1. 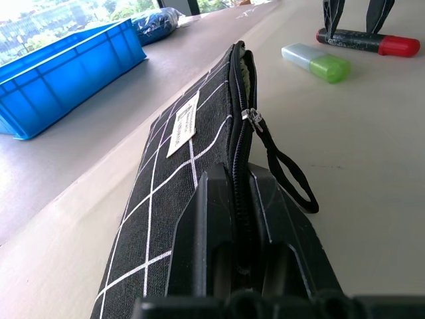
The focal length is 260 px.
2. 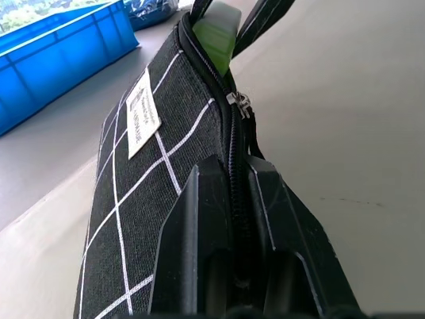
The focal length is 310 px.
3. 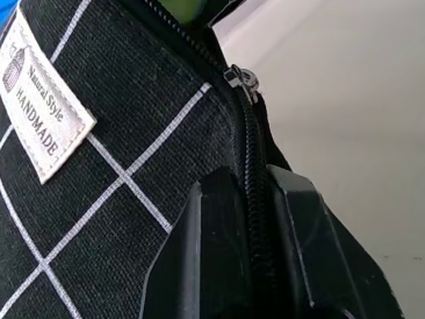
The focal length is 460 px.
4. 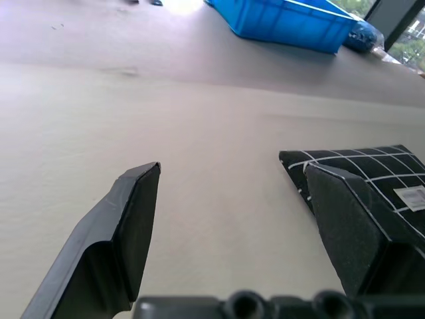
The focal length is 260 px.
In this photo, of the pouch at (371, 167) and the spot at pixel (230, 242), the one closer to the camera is the spot at pixel (230, 242).
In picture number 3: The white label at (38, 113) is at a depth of 15 cm.
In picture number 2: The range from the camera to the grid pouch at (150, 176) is 14 cm.
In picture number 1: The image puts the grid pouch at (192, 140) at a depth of 15 cm.
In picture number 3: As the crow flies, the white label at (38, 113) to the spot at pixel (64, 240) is 4 cm.
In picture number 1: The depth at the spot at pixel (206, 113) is 15 cm.
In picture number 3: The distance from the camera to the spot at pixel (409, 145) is 21 cm.
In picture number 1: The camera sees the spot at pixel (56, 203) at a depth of 23 cm.
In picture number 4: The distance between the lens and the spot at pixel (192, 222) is 18 cm.
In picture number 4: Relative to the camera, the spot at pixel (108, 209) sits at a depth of 7 cm.
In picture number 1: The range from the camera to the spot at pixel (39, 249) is 19 cm.
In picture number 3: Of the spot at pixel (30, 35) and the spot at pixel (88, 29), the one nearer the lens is the spot at pixel (88, 29).
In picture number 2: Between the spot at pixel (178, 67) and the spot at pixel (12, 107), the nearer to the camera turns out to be the spot at pixel (178, 67).
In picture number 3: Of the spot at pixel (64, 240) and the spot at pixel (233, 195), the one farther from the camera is the spot at pixel (64, 240).
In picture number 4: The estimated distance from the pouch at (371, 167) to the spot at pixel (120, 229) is 26 cm.
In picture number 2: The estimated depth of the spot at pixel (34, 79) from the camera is 41 cm.
